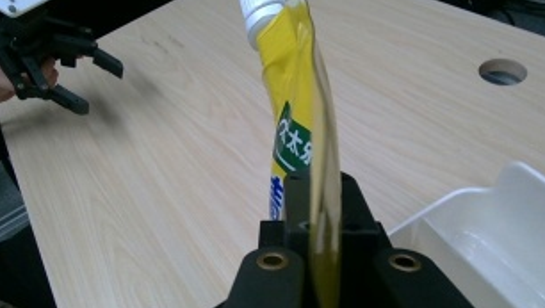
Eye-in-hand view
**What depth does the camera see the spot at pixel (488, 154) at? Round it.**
37 centimetres.

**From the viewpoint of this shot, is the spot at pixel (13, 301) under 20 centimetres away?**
No.

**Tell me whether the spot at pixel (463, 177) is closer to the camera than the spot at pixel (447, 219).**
No.

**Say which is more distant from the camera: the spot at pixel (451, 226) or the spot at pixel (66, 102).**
The spot at pixel (66, 102).

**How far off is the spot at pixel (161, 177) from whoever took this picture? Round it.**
44 centimetres.

